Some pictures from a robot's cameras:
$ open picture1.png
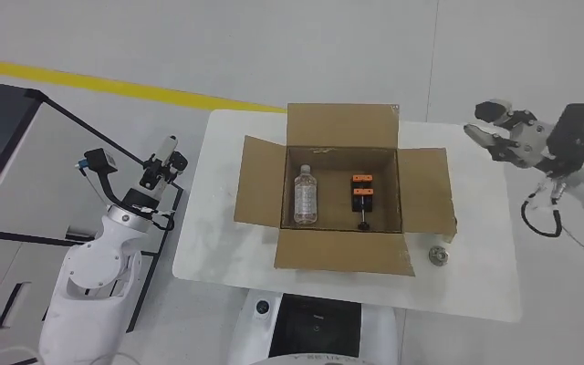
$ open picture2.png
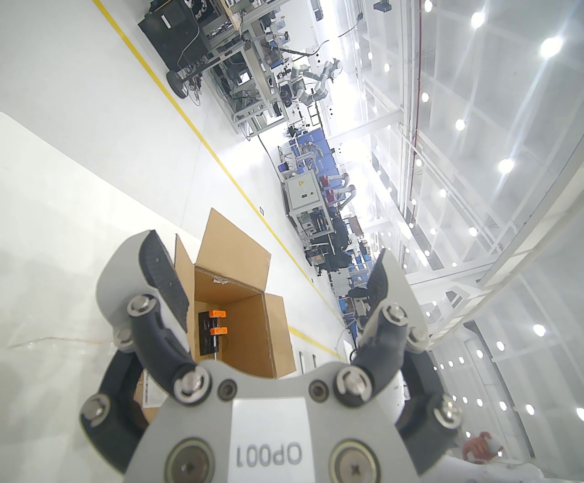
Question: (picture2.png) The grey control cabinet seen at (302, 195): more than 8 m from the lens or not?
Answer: no

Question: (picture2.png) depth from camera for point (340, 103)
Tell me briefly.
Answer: Roughly 6.46 m.

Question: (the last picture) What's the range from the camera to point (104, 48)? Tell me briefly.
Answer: It's about 1.31 m away.

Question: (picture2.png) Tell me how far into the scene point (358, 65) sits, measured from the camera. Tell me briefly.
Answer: About 6.09 m from the camera.

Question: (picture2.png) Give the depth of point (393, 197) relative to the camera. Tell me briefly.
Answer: It's about 6.89 m away.

